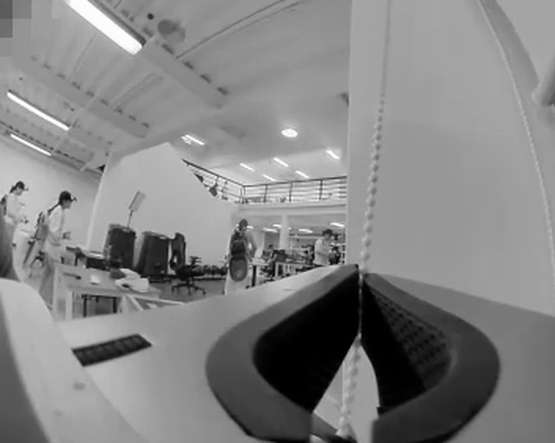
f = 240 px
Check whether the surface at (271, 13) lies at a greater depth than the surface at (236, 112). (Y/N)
N.

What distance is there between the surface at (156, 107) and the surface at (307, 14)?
7.4 ft.

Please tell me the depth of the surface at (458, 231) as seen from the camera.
0.6 ft.

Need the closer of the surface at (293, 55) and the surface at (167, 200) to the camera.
The surface at (293, 55).

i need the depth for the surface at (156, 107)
8.9 ft.

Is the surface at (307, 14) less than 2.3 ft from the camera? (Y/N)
N.

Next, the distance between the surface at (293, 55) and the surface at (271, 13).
1.3 ft.

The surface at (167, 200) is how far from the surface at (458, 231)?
16.9 ft.

